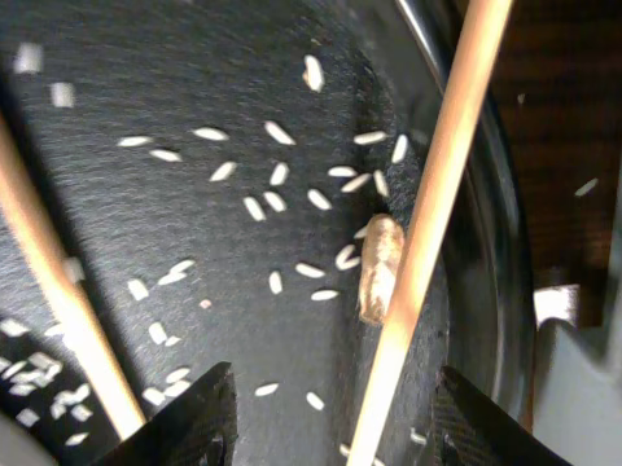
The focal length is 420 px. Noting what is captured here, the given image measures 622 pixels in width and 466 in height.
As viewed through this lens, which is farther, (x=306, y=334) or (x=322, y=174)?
(x=306, y=334)

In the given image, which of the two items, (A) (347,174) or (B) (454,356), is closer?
(A) (347,174)

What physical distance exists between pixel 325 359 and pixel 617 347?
0.077 meters

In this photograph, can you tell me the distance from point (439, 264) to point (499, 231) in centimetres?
2.3

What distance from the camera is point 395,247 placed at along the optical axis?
109 mm

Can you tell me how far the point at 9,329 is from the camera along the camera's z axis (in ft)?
0.430

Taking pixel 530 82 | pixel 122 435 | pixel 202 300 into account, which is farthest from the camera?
pixel 122 435

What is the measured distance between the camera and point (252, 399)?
0.140 metres

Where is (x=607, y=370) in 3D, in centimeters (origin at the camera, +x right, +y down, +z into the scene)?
(7.0, 3.3, 9.6)

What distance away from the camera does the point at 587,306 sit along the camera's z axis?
0.405 ft

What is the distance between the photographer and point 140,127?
10.3 cm

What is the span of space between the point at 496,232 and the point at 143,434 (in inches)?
3.19

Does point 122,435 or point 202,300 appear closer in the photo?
point 202,300

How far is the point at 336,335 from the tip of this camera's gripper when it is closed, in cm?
3.3

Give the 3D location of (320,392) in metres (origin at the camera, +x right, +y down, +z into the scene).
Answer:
(0.003, 0.052, 0.138)

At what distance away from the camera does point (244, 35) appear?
93 mm

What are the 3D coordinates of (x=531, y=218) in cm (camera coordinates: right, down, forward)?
(6.1, -0.4, 11.2)

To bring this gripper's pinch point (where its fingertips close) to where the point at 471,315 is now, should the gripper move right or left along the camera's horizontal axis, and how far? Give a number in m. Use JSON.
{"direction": "right", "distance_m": 0.041}

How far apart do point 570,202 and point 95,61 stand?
0.124m

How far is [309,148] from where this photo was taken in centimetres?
10.3

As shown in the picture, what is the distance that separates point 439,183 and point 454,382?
0.041 metres

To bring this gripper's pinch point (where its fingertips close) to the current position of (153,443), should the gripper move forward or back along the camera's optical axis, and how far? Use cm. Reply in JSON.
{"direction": "back", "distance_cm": 3.4}

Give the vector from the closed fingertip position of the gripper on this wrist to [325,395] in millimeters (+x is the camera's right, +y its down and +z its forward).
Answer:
(1, 19, 43)

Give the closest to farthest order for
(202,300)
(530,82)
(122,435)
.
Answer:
(530,82), (202,300), (122,435)

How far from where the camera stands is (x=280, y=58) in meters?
0.095

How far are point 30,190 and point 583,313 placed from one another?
0.161 m

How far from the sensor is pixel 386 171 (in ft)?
0.343
